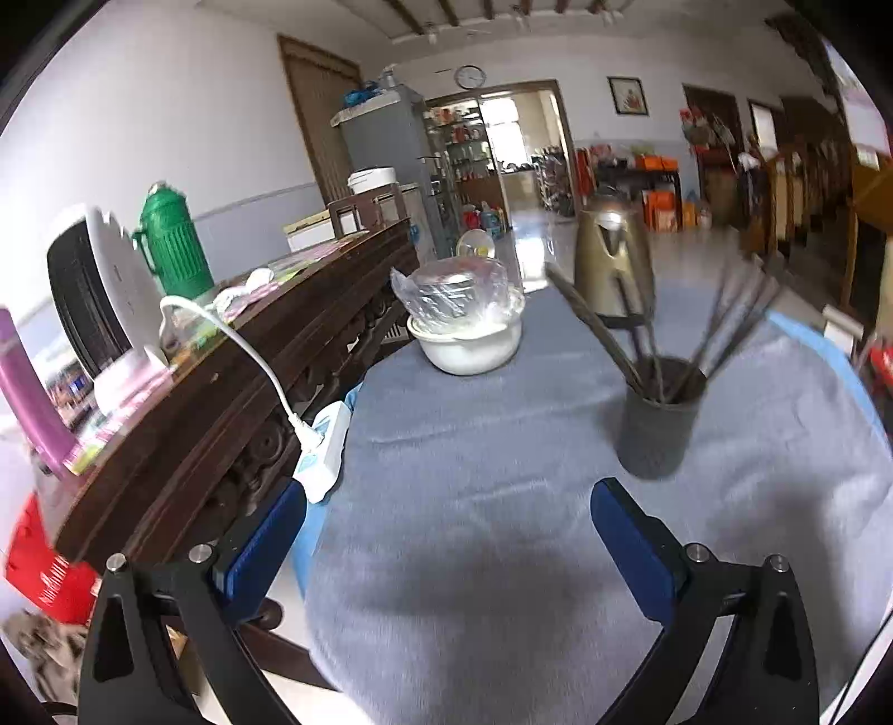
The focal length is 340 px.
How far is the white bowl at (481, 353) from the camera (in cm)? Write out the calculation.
Physical span ≈ 14.4 cm
Edges: (421, 345), (518, 344)
Apparent span = sqrt((518 - 421)^2 + (345 - 344)^2) = 97 px
Distance = focal length * physical span / apparent span = 340 * 14.4 / 97 = 50.5 cm
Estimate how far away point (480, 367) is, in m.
0.49
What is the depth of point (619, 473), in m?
0.30
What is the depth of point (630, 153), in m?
3.04
